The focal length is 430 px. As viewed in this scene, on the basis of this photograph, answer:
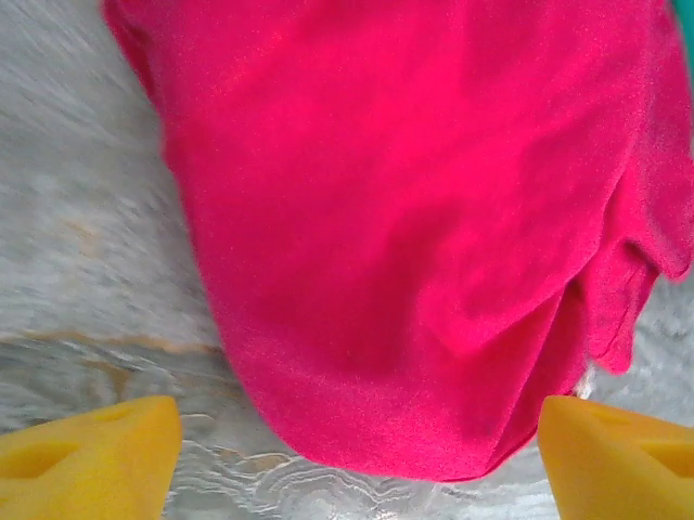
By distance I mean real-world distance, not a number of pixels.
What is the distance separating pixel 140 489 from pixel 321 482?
0.084 metres

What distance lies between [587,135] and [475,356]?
0.094 meters

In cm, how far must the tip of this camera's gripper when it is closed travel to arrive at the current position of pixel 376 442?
5.0

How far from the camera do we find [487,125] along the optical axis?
150 millimetres

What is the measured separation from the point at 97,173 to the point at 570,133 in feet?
0.538

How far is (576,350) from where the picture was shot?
183 millimetres

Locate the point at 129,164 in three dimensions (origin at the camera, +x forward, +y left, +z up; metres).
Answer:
(0.133, 0.070, 0.030)

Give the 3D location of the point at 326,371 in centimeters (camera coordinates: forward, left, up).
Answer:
(13.1, 0.8, -3.4)

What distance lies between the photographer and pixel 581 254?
0.160 metres

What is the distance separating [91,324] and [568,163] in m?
0.170

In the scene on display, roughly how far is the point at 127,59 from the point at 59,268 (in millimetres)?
70

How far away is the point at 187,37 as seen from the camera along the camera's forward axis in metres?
0.119

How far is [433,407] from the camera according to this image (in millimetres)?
138

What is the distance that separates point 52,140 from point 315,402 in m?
0.110

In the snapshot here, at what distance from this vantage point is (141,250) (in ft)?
0.431

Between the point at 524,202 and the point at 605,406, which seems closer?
the point at 605,406

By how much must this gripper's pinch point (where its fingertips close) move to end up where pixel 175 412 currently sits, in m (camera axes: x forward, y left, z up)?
(0.001, 0.041, 0.001)

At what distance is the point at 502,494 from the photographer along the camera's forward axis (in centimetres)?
19.2

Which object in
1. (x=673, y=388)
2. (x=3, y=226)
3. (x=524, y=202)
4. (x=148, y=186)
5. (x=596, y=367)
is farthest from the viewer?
(x=673, y=388)

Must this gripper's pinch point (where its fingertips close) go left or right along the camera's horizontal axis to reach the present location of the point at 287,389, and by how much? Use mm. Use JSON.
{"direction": "left", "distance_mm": 21}

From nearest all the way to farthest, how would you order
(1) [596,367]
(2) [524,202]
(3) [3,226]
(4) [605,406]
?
1. (4) [605,406]
2. (3) [3,226]
3. (2) [524,202]
4. (1) [596,367]

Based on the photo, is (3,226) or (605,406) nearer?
(605,406)

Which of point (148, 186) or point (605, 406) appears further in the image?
point (148, 186)

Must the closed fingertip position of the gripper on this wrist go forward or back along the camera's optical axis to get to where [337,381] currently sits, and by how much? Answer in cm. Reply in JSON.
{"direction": "forward", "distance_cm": 3.8}

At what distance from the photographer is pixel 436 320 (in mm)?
141

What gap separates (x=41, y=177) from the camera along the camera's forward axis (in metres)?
0.121

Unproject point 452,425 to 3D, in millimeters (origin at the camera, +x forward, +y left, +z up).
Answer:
(142, -34, -55)
